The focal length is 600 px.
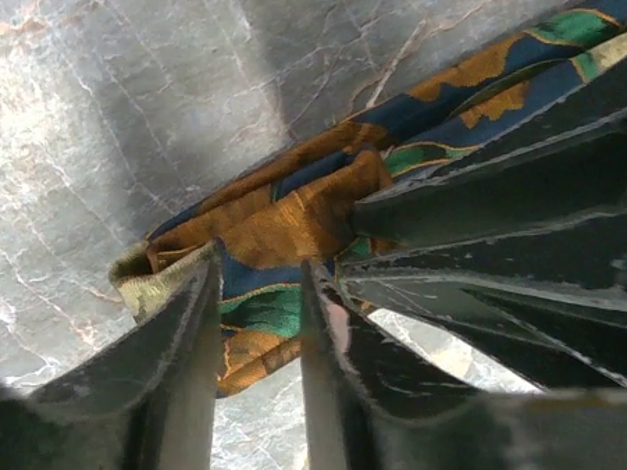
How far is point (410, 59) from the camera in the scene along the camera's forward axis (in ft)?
0.568

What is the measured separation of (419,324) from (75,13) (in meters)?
0.140

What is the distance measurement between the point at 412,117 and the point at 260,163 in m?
0.045

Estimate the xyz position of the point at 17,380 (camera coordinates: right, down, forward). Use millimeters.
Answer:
(-87, 43, 171)

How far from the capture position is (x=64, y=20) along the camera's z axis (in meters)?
0.144

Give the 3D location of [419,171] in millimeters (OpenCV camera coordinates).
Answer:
(28, -17, 166)

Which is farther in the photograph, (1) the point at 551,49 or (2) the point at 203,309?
(1) the point at 551,49

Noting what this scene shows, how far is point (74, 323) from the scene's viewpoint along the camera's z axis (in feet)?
0.560

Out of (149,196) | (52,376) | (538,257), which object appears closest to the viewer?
(52,376)

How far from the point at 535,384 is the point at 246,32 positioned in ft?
0.368

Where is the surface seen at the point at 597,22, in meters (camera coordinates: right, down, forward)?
(0.084, -0.063, 0.181)

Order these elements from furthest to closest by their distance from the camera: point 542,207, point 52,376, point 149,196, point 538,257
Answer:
1. point 149,196
2. point 542,207
3. point 538,257
4. point 52,376

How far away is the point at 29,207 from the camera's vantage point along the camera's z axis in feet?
0.513

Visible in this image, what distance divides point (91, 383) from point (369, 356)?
0.144 feet

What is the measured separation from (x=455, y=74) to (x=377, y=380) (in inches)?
4.44

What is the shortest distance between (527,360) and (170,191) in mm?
100

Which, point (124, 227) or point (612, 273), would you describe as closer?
point (612, 273)

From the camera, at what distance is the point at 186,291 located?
133 millimetres

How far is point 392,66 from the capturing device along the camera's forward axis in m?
0.172

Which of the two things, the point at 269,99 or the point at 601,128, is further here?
the point at 269,99

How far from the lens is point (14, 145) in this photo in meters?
0.150

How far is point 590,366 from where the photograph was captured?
5.39 inches

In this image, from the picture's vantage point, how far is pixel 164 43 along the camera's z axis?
15.2cm
